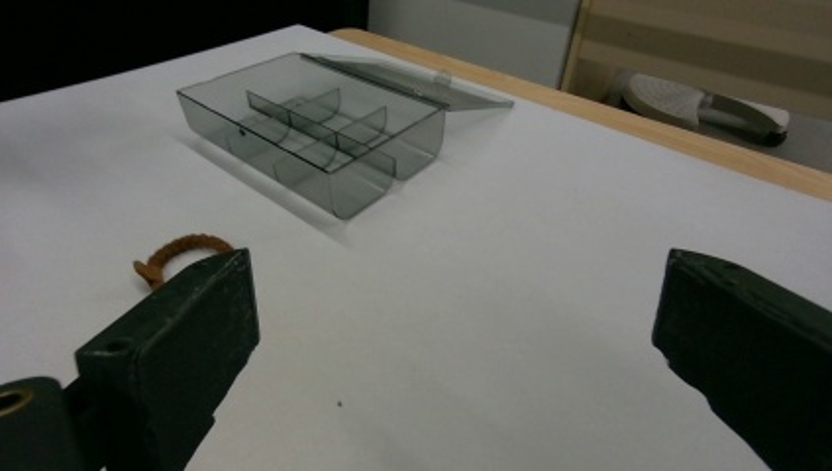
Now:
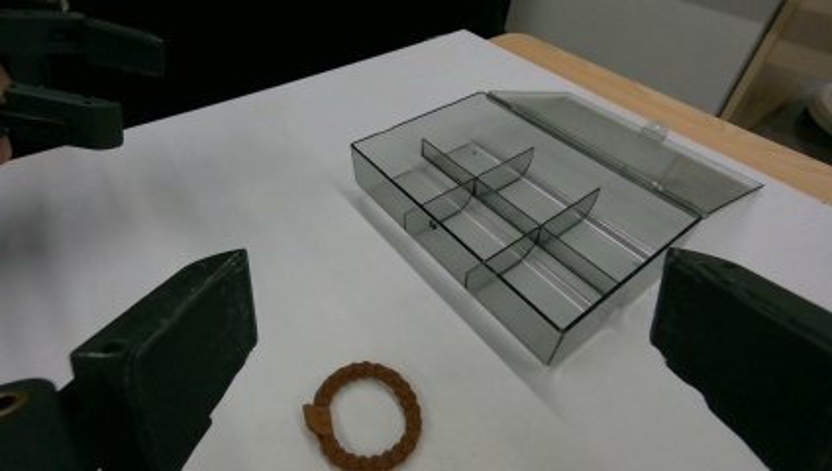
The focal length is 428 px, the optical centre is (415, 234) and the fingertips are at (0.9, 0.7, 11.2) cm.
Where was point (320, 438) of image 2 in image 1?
[151, 283]
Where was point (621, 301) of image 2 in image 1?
[400, 177]
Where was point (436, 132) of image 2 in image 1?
[260, 86]
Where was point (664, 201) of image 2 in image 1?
[421, 103]
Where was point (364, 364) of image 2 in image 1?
[193, 236]
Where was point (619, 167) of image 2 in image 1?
[394, 88]
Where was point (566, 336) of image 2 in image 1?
[334, 179]
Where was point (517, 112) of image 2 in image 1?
[322, 63]
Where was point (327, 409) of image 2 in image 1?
[159, 269]
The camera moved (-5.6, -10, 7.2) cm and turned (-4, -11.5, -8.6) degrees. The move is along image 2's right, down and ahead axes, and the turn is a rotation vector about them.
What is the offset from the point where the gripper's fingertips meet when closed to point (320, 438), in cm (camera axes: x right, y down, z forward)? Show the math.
Match in image 1: (151, 283)
Lens distortion: small
Corrected for the turn = (151, 283) rotated by (4, 11.5, 8.6) degrees = (256, 220)
Parallax in y = 220 − 438 = -218 px
Pixels from centre = 220 − 234 = -14 px
Depth = (focal length × move down − pixels from centre × move ahead) / parallax = (428 × (-10) − (-14) × 7.2) / (-218) = (-4280 − (-100.8)) / (-218) = -4179.2 / (-218) = 19.2 cm
Right of the camera = (x − centre x) × depth / focal length = (320 − 415) × 19.2 / 428 = -4.3 cm
Down from the camera = (y − centre y) × depth / focal length = (438 − 234) × 19.2 / 428 = 9.2 cm
From the fingertips = (right, down, depth) − fingertips = (-4.3, 9.2, 19.2) − (0.9, 0.7, 11.2) = (-5.2, 8.5, 8.0) cm
Is that point where the fingertips would close? no
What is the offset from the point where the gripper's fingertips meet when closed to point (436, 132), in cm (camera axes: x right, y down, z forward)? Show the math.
Match in image 1: (260, 86)
Lens distortion: small
Corrected for the turn = (260, 86) rotated by (4, 11.5, 8.6) degrees = (374, 44)
Parallax in y = 44 − 132 = -88 px
Pixels from centre = 44 − 234 = -190 px
Depth = (focal length × move down − pixels from centre × move ahead) / parallax = (428 × (-10) − (-190) × 7.2) / (-88) = (-4280 − (-1368)) / (-88) = -2912 / (-88) = 33.1 cm
Right of the camera = (x − centre x) × depth / focal length = (436 − 415) × 33.1 / 428 = 1.6 cm
Down from the camera = (y − centre y) × depth / focal length = (132 − 234) × 33.1 / 428 = -7.9 cm
From the fingertips = (right, down, depth) − fingertips = (1.6, -7.9, 33.1) − (0.9, 0.7, 11.2) = (0.7, -8.6, 21.9) cm
Is that point where the fingertips would close? no
